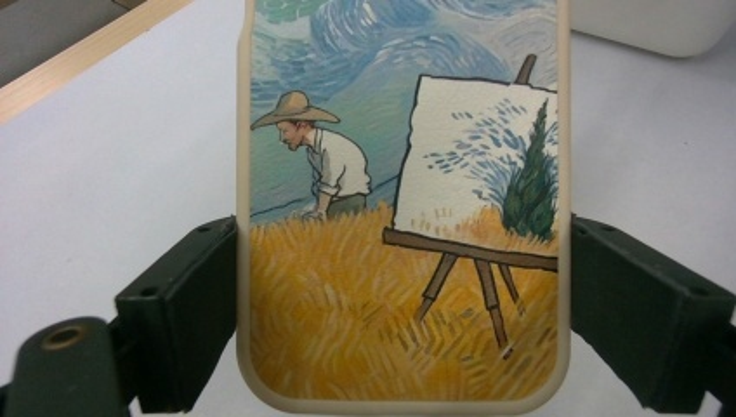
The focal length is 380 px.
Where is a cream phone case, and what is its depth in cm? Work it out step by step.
Pixel: (405, 108)
Edge pixels: (238, 206), (568, 206)
Size in pixels = 568 - 238 = 330 px
Physical size ≈ 7.1 cm
Distance = focal length · physical size / size in pixels = 380 · 7.1 / 330 = 8.2 cm
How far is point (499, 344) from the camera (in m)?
0.080
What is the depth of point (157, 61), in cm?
31.2
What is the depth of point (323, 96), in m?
0.080
